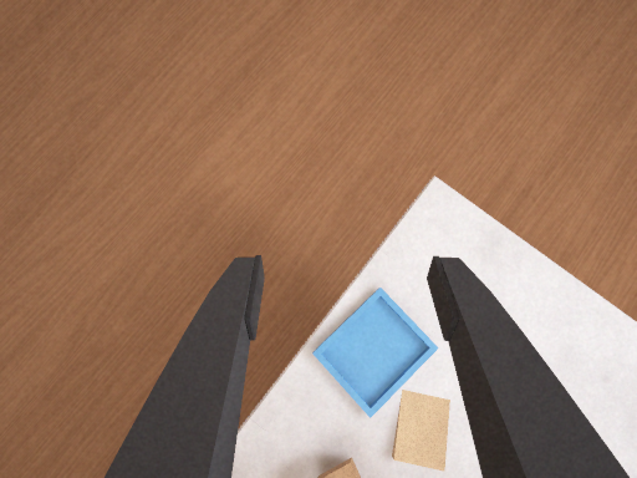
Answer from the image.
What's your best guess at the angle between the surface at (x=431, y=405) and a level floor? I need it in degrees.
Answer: 9
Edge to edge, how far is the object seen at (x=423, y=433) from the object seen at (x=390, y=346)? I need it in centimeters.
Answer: 0.7
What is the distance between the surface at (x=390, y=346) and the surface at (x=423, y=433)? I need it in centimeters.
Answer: 9.8
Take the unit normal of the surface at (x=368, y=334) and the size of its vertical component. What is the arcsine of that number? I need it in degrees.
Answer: 90
